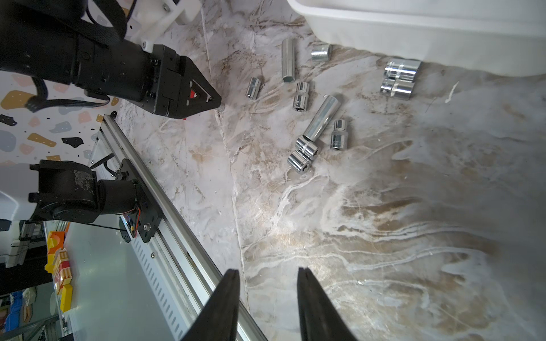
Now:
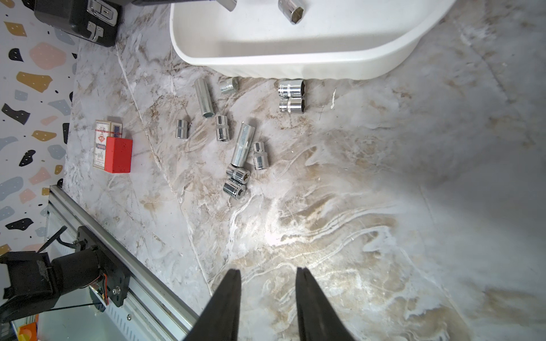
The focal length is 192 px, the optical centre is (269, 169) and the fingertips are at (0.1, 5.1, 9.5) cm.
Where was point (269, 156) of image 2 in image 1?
[349, 137]
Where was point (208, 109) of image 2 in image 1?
[290, 73]
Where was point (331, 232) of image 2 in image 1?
[404, 239]
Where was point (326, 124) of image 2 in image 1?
[433, 119]
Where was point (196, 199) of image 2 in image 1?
[250, 162]
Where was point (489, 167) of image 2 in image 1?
out of view
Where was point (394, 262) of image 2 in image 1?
[481, 295]
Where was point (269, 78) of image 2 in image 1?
[375, 52]
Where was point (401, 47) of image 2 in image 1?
out of view
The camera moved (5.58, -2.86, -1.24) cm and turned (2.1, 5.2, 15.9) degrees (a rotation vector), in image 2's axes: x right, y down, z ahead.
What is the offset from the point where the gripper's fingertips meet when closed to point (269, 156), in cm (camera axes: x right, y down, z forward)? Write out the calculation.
Same point in image 1: (349, 137)
Lens distortion: small
With the camera's turn undone = (349, 137) rotated by (-2.1, -5.2, -15.9) degrees = (319, 127)
Parallax in x = 319 - 269 = 50 px
Pixels from centre = 319 - 269 = 50 px
Depth = (focal length × move right - pixels from centre × move ahead) / parallax = (192 × 5.58 - 50 × (-1.24)) / 50 = (1071.36 - (-62)) / 50 = 1133.36 / 50 = 22.7 cm
Right of the camera = (x - centre x) × depth / focal length = (269 - 269) × 22.7 / 192 = 0.0 cm
Down from the camera = (y - centre y) × depth / focal length = (156 - 169) × 22.7 / 192 = -1.5 cm
From the fingertips = (right, down, depth) - fingertips = (0.0, -1.5, 22.7) - (0.1, 5.1, 9.5) = (-0.1, -6.6, 13.2) cm
Between the fingers? no
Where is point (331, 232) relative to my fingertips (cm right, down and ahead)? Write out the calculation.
Same point in image 1: (404, 239)
Lens distortion: small
With the camera's turn undone = (404, 239) rotated by (-2.1, -5.2, -15.9) degrees = (395, 207)
Parallax in x = 395 - 331 = 64 px
Pixels from centre = 395 - 269 = 126 px
Depth = (focal length × move right - pixels from centre × move ahead) / parallax = (192 × 5.58 - 126 × (-1.24)) / 64 = (1071.36 - (-156.24)) / 64 = 1227.6 / 64 = 19.2 cm
Right of the camera ≈ 6.3 cm
Down from the camera ≈ 5.9 cm
From the fingertips = (right, down, depth) - fingertips = (6.3, 5.9, 19.2) - (0.1, 5.1, 9.5) = (6.2, 0.8, 9.7) cm
Between the fingers? no
